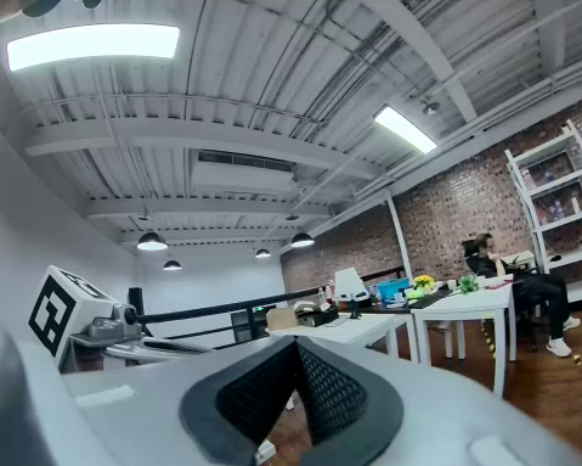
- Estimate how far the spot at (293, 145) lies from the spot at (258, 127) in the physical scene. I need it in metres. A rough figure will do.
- 0.53 m or so.
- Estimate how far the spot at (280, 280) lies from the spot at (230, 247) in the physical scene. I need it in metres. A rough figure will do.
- 2.35 m or so.
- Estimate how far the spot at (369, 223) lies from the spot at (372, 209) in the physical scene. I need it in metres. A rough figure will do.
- 0.31 m or so.
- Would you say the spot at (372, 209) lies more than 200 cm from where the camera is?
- yep
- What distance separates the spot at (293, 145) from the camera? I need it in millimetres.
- 2431 mm.
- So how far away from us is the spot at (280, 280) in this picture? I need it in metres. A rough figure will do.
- Maybe 7.25 m.
